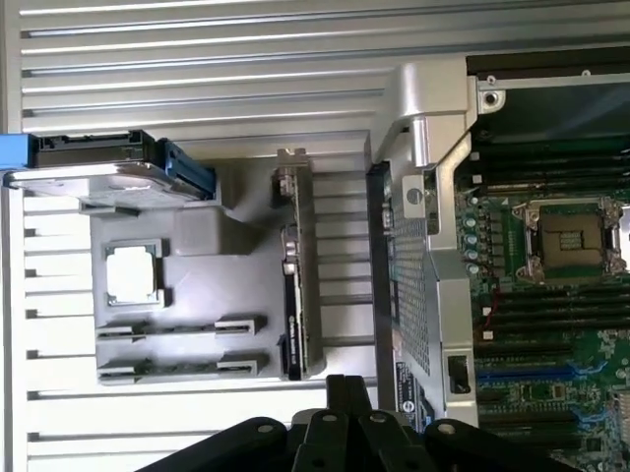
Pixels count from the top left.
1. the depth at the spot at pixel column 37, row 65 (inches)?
15.4 in
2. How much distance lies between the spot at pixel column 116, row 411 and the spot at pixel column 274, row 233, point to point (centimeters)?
23.3 cm
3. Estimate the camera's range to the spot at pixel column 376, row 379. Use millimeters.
365 mm
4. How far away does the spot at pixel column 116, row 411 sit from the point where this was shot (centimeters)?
37.5 cm
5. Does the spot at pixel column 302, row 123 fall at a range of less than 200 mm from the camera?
no
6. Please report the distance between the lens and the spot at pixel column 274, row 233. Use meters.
0.369 m
